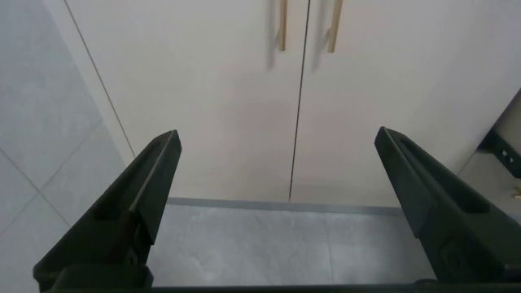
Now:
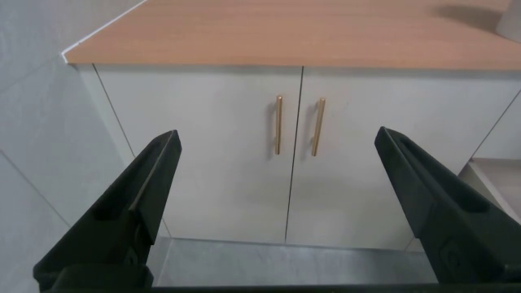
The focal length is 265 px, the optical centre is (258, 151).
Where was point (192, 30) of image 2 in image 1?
out of view
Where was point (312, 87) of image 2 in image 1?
out of view
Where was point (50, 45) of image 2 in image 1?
out of view
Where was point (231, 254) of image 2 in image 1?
[226, 219]
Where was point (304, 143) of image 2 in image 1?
[318, 39]
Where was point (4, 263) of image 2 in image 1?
out of view
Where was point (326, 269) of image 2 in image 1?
[337, 236]
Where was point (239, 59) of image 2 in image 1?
out of view
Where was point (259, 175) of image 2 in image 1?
[258, 95]
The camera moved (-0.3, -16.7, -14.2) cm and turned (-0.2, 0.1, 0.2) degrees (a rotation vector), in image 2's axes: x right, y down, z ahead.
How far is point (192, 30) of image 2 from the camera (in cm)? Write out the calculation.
In image 1: out of view, so can't triangulate
Depth by eye: about 54.7 cm
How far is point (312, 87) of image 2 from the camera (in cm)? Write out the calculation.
In image 1: out of view, so can't triangulate
Depth by eye: about 47.0 cm
